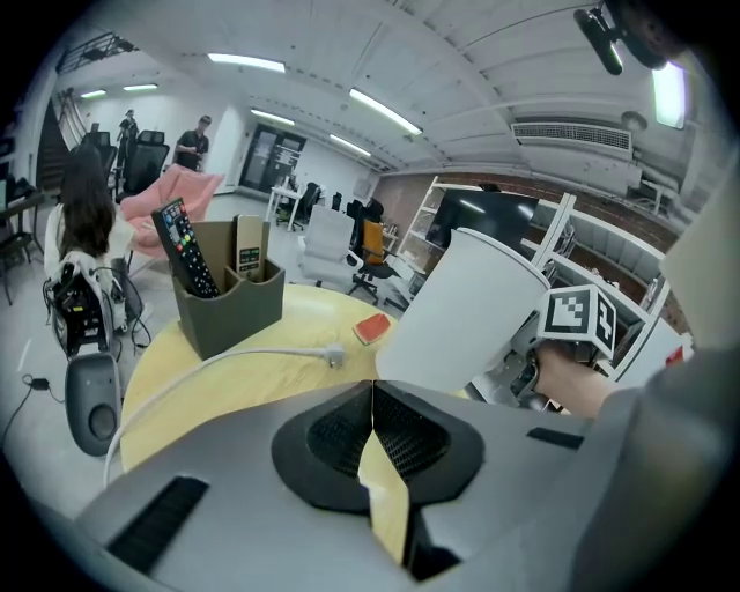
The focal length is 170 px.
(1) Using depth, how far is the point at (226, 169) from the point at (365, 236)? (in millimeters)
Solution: Just about 4991 mm.
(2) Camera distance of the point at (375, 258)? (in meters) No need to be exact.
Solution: That's 2.04 m.
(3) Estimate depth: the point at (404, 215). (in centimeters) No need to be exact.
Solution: 401 cm or so.
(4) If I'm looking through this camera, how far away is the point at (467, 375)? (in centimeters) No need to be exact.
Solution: Maybe 20 cm.
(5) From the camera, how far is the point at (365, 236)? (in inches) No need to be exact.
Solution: Roughly 76 in from the viewpoint.
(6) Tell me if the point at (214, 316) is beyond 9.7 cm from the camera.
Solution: Yep
